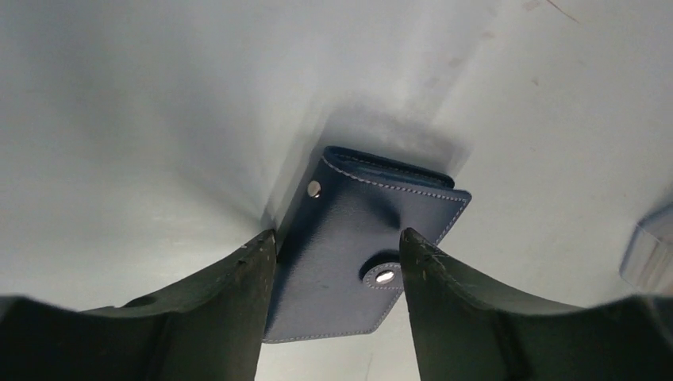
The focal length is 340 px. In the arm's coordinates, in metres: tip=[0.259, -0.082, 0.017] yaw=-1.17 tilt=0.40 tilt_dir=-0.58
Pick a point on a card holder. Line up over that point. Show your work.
Card holder: pixel (372, 196)
Where the gripper would land: (335, 234)
Error right in the picture: about 0.014 m
Error up in the picture: about 0.020 m
Picture right, in the arm's axes = (cos(yaw), sin(yaw)) = (cos(-1.17), sin(-1.17)) = (0.390, -0.921)
Picture up, in the arm's axes = (-sin(yaw), cos(yaw)) = (0.921, 0.390)
Move = error right * picture right + error up * picture up = 0.014 * (0.390, -0.921) + 0.020 * (0.921, 0.390) = (0.024, -0.005) m
Target = tip + move = (0.259, -0.082) + (0.024, -0.005) = (0.283, -0.087) m
Length of the move = sqrt(0.024^2 + (-0.005)^2) = 0.025 m
Lined up before the move (within 0.02 m)? 0.025 >= 0.02, so no
